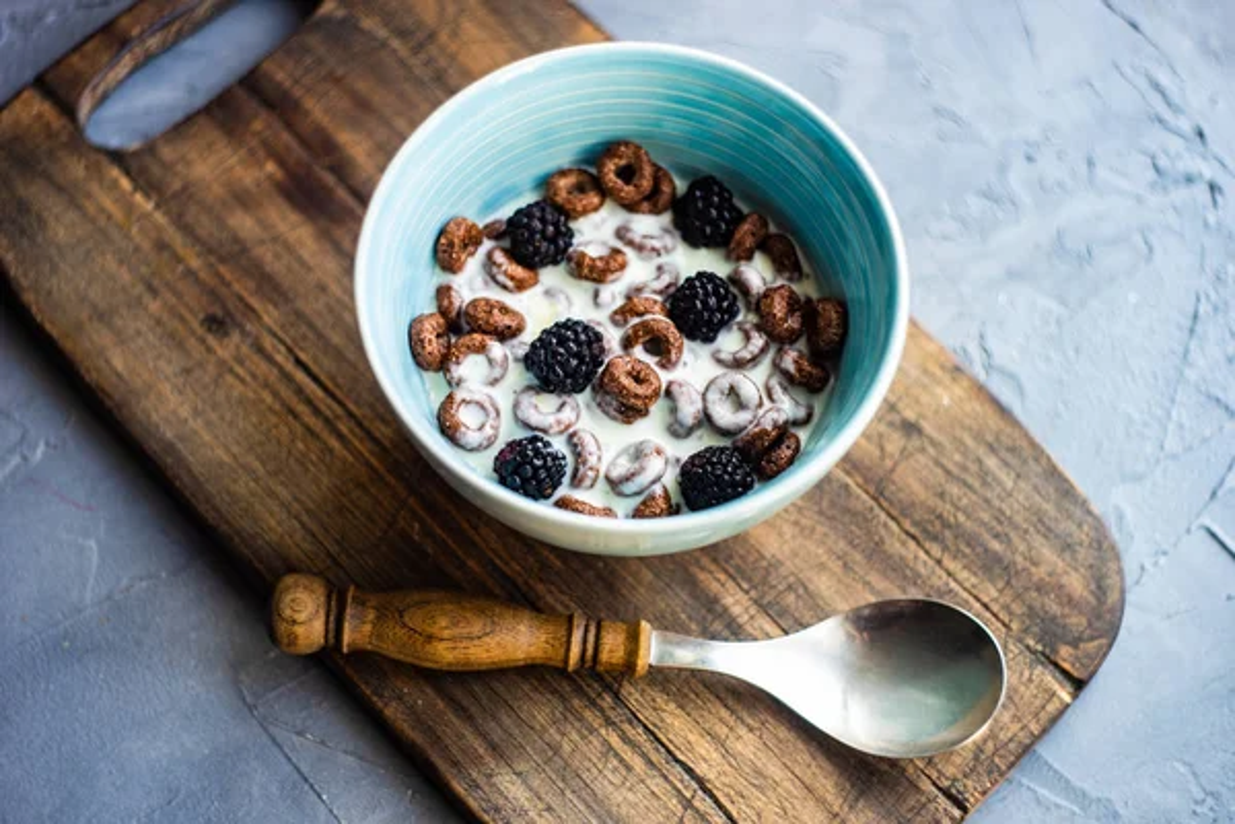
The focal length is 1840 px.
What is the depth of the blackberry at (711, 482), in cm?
49.1
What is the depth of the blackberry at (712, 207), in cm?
52.6
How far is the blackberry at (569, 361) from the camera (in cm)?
49.6
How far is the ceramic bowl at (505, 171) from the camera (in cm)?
50.9
